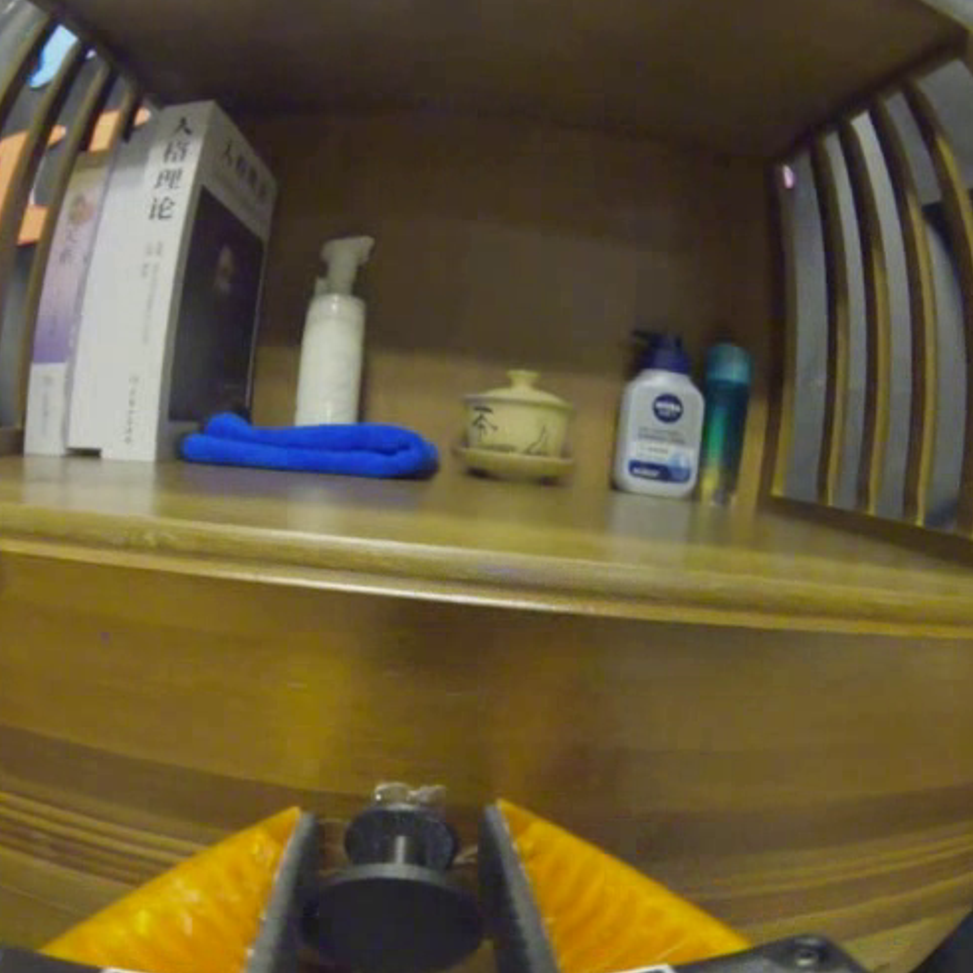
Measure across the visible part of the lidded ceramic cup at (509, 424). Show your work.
Real size ≈ 6.9 cm
Edges: (465, 419), (570, 431)
Size in the image = sqrt((570 - 465)^2 + (431 - 419)^2) = 106 px
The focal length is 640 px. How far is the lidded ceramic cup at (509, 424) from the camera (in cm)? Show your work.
Distance = focal length * real size / size in the image = 640 * 6.9 / 106 = 41.7 cm
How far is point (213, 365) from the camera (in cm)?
39.1
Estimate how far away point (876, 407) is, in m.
0.294
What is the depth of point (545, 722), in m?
0.131
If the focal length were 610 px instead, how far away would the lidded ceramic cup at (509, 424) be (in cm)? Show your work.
Distance = focal length * real size / size in the image = 610 * 6.9 / 106 = 39.7 cm
